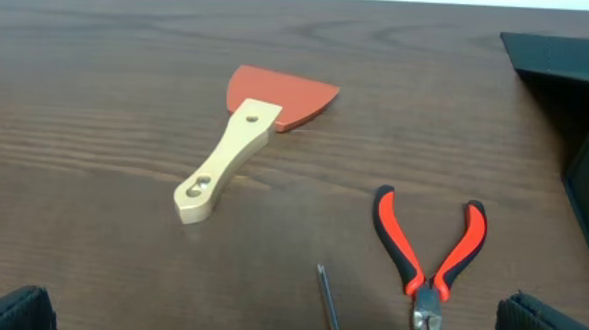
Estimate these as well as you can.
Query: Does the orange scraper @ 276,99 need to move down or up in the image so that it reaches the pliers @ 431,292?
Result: down
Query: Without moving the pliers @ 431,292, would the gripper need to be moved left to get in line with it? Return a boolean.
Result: false
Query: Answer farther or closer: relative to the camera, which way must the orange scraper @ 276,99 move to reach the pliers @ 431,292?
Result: closer
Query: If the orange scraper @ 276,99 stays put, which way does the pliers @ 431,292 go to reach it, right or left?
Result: left
